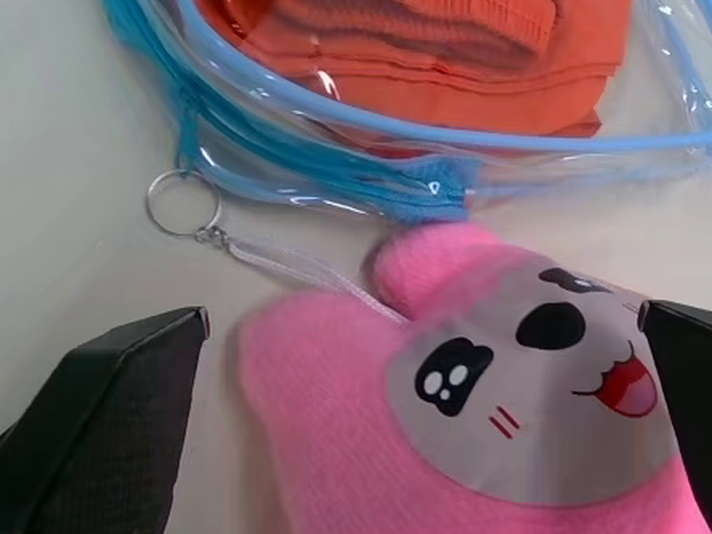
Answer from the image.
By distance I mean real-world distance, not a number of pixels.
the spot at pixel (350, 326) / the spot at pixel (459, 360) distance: 29 millimetres
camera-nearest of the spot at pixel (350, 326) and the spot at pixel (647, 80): the spot at pixel (350, 326)
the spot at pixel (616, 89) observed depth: 213 millimetres
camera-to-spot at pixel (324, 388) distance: 120 millimetres
